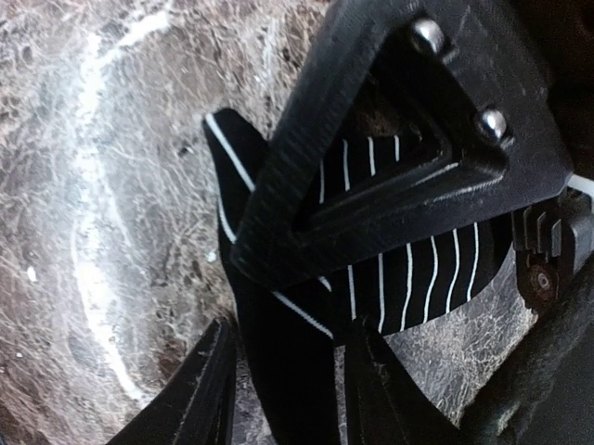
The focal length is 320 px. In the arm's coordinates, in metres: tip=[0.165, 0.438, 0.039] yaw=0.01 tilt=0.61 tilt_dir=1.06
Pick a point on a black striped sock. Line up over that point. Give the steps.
Black striped sock: at (408, 269)
Where the gripper would land: (275, 316)
Gap right in the image ≈ 0.053 m
Gap up in the image ≈ 0.010 m
Image right, in the arm's axes = (cos(yaw), sin(yaw)) = (cos(0.01), sin(0.01)) = (1.000, 0.010)
Image up, in the arm's axes = (-sin(yaw), cos(yaw)) = (-0.010, 1.000)
Move = gap right · image right + gap up · image up = 0.053 · (1.000, 0.010) + 0.010 · (-0.010, 1.000) = (0.053, 0.011) m
Goal = tip + move = (0.165, 0.438) + (0.053, 0.011) = (0.218, 0.449) m
Length of the move = √(0.053² + 0.011²) = 0.054 m
Lined up to begin with (within 0.02 m)? 0.054 ≥ 0.02, so no
